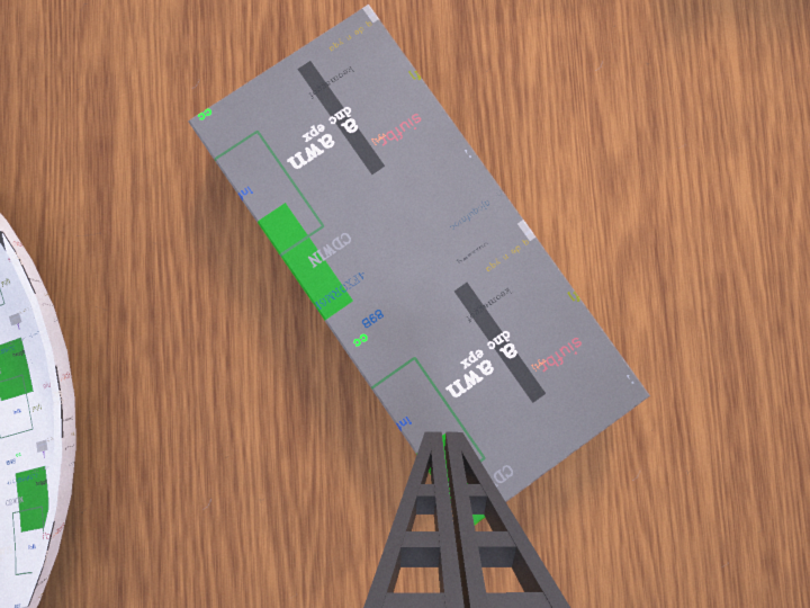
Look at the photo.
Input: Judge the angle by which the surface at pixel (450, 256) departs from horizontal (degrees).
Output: 0
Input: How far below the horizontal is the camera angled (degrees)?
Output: 86
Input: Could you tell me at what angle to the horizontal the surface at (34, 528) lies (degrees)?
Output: 20
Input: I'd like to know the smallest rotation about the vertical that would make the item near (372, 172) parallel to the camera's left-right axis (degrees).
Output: 55
